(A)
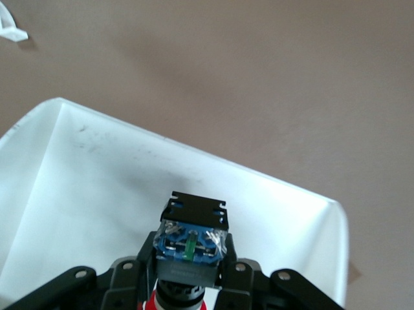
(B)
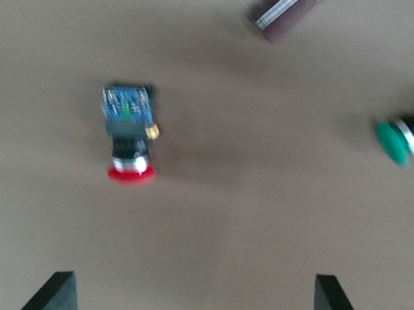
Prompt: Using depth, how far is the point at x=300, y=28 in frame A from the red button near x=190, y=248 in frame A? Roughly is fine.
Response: ~33 cm

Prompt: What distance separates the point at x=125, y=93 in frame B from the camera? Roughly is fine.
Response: ~31 cm

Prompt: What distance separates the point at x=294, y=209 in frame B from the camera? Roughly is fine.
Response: ~37 cm

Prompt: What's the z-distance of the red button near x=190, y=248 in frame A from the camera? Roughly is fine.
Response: ~13 cm

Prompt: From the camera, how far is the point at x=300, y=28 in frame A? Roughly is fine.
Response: ~34 cm

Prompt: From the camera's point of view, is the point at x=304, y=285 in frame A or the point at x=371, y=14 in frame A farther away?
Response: the point at x=371, y=14 in frame A

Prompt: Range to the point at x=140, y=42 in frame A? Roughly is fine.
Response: ~35 cm

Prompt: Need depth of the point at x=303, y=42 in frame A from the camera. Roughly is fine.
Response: ~34 cm

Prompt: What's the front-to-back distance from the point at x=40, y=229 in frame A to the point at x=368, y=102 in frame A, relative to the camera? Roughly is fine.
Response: ~11 cm

